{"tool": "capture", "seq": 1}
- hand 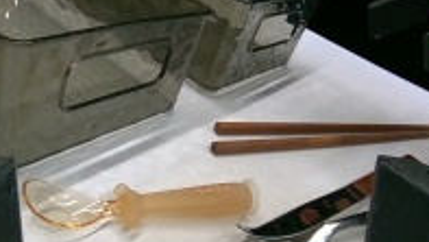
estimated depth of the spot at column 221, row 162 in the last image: 30.9 cm
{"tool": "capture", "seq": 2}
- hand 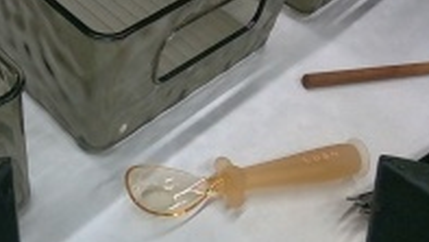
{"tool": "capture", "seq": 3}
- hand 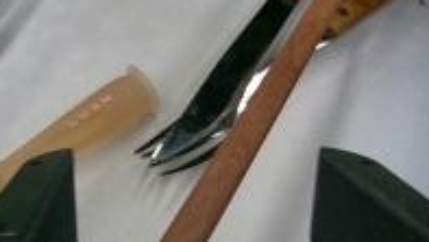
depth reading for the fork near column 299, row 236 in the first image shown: 26.0 cm
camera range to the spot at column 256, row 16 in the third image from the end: 36.1 cm
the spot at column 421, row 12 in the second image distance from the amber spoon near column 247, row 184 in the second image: 24.1 cm
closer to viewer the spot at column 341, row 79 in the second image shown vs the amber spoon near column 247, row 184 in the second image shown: the amber spoon near column 247, row 184 in the second image shown
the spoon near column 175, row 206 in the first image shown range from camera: 24.5 cm
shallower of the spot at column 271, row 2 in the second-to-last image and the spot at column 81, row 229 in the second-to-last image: the spot at column 81, row 229 in the second-to-last image
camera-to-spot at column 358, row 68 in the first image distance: 55.1 cm
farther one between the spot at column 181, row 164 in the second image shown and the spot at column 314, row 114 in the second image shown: the spot at column 314, row 114 in the second image shown
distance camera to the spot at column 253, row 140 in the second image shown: 26.3 cm
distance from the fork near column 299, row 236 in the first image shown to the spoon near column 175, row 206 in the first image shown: 7.0 cm
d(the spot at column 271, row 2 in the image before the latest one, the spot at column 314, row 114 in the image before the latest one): 6.9 cm
